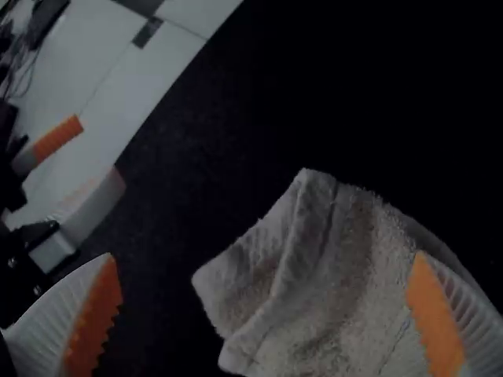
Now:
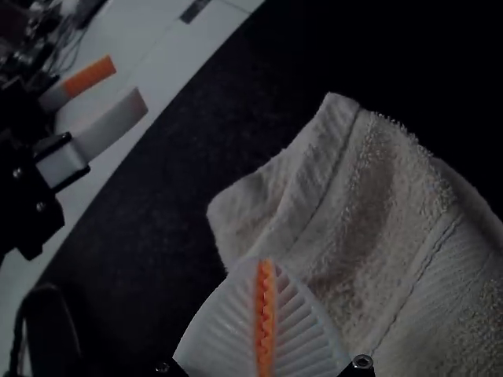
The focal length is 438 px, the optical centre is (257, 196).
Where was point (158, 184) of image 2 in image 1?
[129, 226]
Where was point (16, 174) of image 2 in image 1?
[10, 264]
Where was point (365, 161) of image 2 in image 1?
[347, 237]
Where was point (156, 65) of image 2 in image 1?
[113, 94]
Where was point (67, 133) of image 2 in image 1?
[55, 222]
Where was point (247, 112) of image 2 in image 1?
[212, 153]
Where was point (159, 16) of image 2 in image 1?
[112, 40]
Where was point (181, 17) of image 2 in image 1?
[133, 41]
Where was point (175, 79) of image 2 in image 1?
[134, 111]
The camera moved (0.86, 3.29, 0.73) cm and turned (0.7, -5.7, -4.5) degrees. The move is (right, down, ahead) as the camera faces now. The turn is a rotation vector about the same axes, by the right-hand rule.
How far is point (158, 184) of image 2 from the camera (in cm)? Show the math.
Match in image 1: (129, 226)
Lens distortion: too large to triangulate
Depth by eye ≈ 35.6 cm
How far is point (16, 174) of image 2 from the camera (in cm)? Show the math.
Match in image 1: (10, 264)
Lens distortion: too large to triangulate
Depth by eye ≈ 15.8 cm
